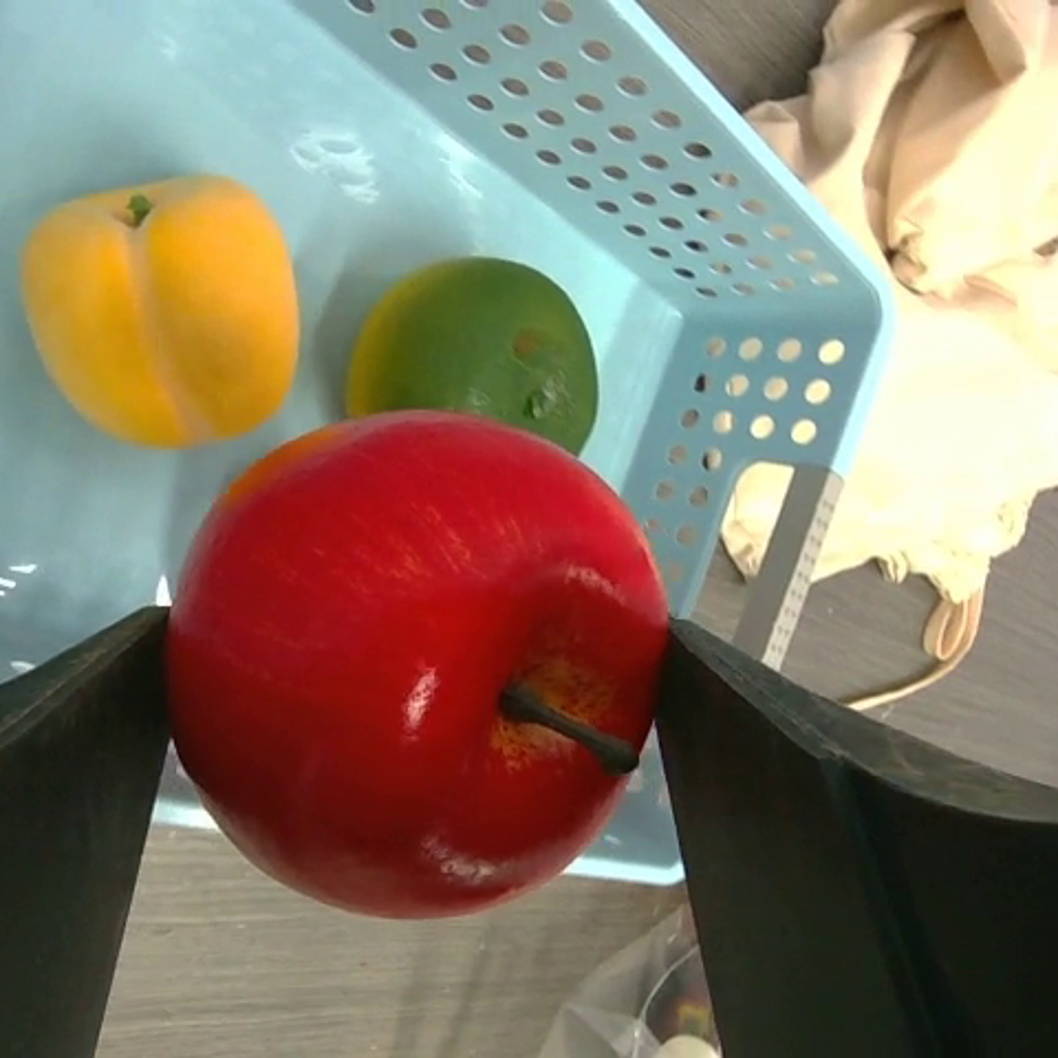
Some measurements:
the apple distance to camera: 10.6 cm
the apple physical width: 7.2 cm
